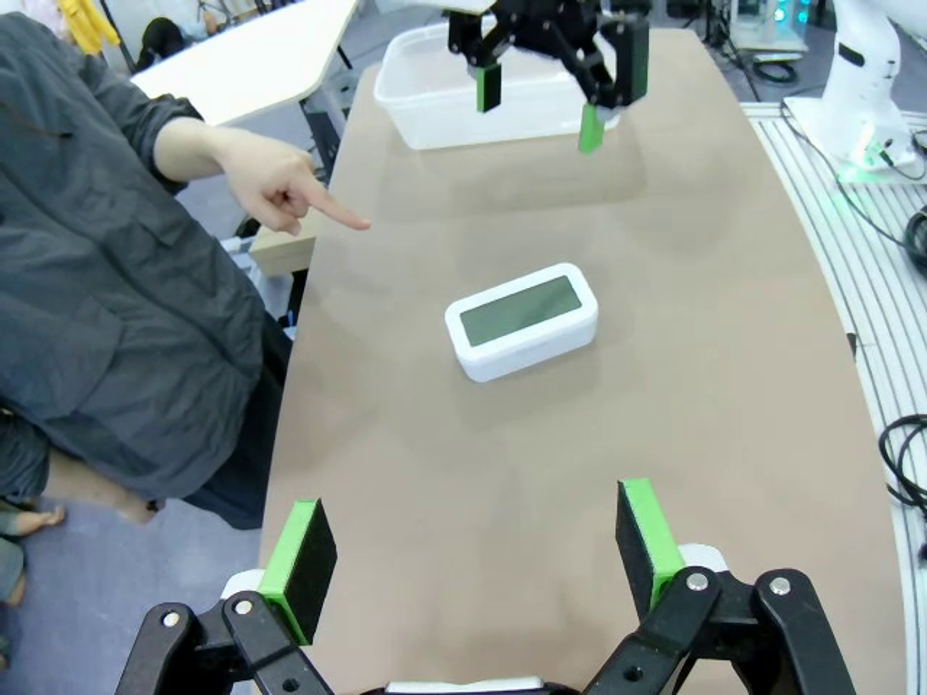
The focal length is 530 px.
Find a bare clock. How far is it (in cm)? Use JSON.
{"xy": [522, 317], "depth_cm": 47.7}
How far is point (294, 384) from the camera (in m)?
0.548
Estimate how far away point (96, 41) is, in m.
2.510
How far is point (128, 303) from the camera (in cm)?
46.0
